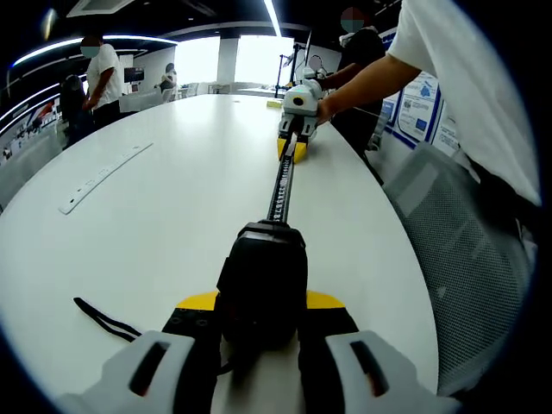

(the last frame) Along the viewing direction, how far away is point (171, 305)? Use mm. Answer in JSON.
{"answer_mm": 127}
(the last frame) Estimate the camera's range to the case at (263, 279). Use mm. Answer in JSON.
{"answer_mm": 84}
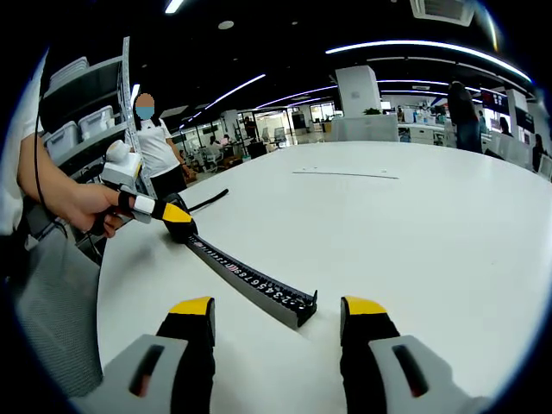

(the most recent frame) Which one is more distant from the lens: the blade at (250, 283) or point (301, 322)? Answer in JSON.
{"answer": "blade at (250, 283)"}
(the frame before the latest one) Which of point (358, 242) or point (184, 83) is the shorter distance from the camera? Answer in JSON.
{"answer": "point (358, 242)"}
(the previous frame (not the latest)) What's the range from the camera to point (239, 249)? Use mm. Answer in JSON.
{"answer_mm": 86}
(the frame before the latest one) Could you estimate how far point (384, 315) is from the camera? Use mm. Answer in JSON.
{"answer_mm": 136}
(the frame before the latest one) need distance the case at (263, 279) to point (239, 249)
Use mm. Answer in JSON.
{"answer_mm": 19}
